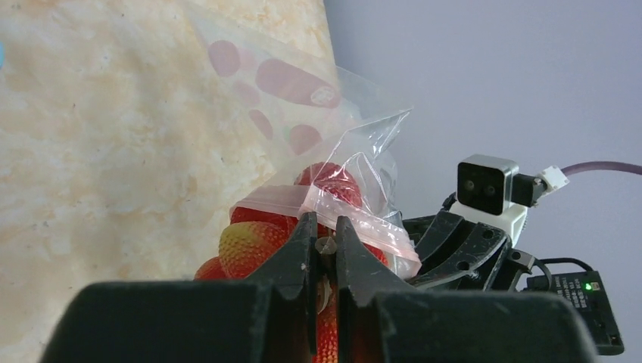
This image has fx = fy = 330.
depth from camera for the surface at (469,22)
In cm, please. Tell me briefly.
It's about 64.2 cm away.

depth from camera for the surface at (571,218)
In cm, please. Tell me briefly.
It's about 60.6 cm away.

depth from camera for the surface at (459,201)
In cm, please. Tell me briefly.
It's about 28.7 cm away.

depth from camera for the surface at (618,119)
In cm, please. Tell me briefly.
It's about 54.9 cm away.

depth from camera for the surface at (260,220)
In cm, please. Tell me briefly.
It's about 16.2 cm away.

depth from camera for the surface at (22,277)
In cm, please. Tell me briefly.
It's about 23.7 cm away.

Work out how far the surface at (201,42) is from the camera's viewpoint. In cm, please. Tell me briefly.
The camera is 39.4 cm from the surface at (201,42).

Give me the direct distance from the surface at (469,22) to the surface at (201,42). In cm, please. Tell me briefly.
Best guess: 52.2 cm.

